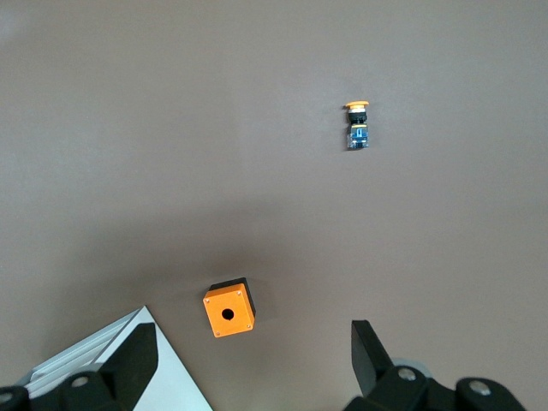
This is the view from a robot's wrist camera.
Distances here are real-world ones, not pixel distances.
From the point at [379, 382], how far is the point at [261, 178]? Roughly is fine. Answer: 52cm
What distance is there between the point at [408, 50] and the point at [419, 14]? Roughly is fine. Answer: 6cm
Depth estimate for the point at [408, 50], please. Roughly is fine. Answer: 56cm
depth of the point at [379, 382]
Roughly is fine. Answer: 11cm
Range to the point at [419, 14]? Roughly is fine. Answer: 55cm
